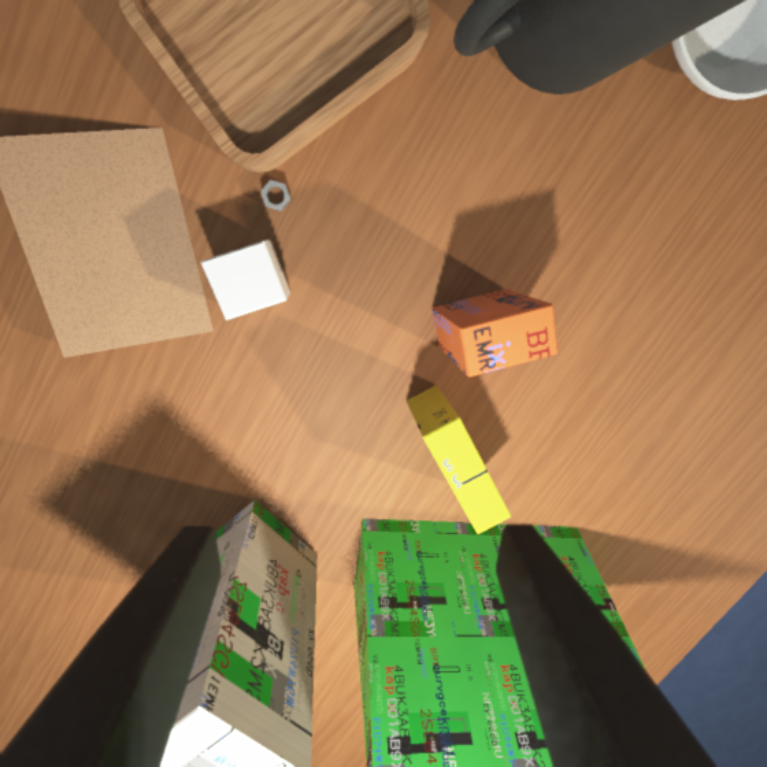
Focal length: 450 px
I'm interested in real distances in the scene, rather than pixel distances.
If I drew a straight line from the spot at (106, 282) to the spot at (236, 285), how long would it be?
Roughly 7.0 cm.
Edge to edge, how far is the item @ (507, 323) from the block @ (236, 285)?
Roughly 8.0 cm.
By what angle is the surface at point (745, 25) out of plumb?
Roughly 90 deg.
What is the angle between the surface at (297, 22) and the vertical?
Roughly 90 deg.
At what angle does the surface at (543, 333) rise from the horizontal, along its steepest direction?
Roughly 0 deg.
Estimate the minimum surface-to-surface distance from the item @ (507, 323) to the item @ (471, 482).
Roughly 2.3 cm.
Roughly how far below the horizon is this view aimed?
Roughly 70 deg.
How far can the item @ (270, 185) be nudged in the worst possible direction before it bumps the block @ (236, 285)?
Roughly 1.6 cm.
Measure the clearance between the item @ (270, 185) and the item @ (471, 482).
Roughly 12.8 cm.
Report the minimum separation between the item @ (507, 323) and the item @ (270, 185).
Roughly 9.5 cm.
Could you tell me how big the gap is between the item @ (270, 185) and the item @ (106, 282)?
Roughly 4.1 cm.
